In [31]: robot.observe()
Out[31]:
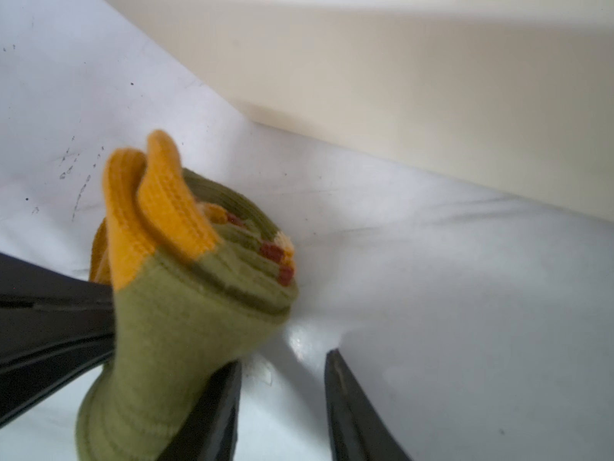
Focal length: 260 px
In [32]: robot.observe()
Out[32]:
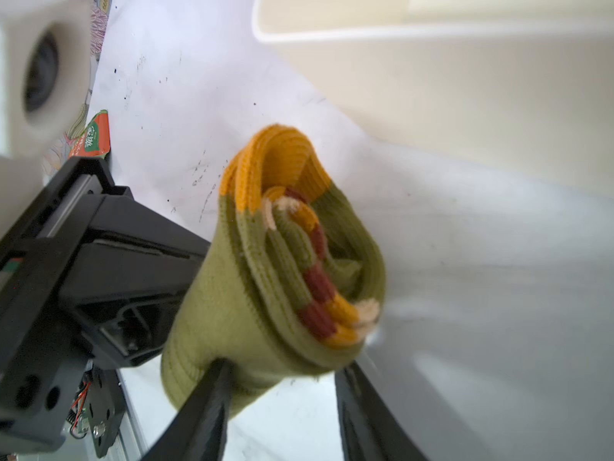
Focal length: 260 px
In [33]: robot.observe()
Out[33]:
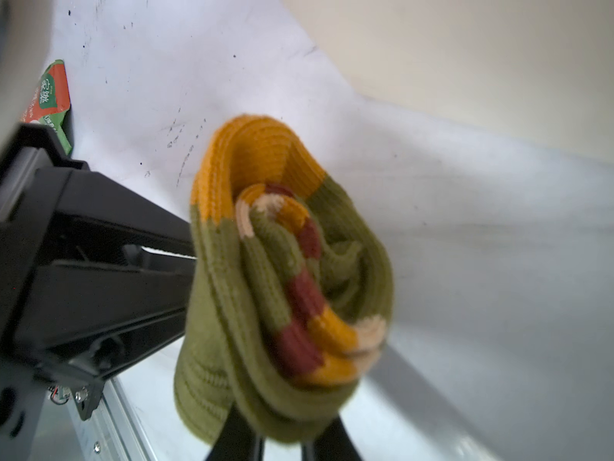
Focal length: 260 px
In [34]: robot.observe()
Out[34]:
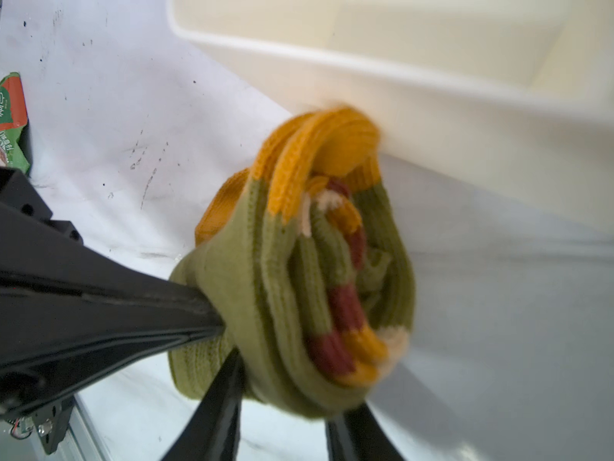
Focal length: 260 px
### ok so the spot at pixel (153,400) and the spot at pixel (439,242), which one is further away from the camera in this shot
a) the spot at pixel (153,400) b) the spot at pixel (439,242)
a) the spot at pixel (153,400)

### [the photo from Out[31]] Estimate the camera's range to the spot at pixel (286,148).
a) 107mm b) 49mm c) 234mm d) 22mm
a) 107mm

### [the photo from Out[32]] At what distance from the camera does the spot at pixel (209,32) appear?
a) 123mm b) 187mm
b) 187mm

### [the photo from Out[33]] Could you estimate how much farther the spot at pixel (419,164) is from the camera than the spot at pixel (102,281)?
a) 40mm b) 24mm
b) 24mm

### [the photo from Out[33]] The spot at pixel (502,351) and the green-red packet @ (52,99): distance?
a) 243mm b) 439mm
b) 439mm

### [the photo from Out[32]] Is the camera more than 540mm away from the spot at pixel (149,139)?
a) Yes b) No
b) No

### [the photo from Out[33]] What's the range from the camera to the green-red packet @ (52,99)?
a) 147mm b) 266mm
b) 266mm

